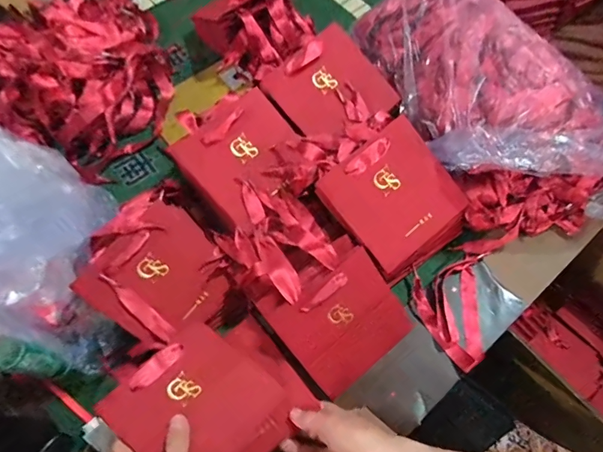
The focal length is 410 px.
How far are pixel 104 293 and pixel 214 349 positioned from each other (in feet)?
0.446

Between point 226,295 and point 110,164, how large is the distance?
30.6 cm

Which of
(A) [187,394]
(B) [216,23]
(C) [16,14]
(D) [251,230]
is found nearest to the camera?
(A) [187,394]

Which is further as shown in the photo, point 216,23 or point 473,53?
point 216,23

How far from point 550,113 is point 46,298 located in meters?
0.660

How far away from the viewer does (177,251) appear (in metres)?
0.521

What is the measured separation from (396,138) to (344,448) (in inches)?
13.91

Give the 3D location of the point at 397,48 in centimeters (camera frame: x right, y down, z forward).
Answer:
(13.8, -24.5, 59.6)

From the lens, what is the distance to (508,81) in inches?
20.39

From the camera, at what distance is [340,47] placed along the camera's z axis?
0.591m

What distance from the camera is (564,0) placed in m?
0.689

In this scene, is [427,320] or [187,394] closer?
[187,394]

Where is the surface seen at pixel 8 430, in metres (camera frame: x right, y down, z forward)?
(-0.324, 0.231, 0.477)

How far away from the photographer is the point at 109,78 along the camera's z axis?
0.675m

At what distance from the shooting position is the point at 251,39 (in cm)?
69.2

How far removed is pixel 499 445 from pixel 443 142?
1.282 ft

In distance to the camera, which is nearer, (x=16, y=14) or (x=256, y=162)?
(x=256, y=162)

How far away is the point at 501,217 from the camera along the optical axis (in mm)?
524

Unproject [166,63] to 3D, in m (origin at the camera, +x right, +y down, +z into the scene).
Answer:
(-0.222, -0.269, 0.767)

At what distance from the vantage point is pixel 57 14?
730 mm

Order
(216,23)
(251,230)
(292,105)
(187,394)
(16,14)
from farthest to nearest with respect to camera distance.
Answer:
(16,14) > (216,23) > (292,105) > (251,230) > (187,394)

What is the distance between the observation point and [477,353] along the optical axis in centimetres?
48.5

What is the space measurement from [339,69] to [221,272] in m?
0.316
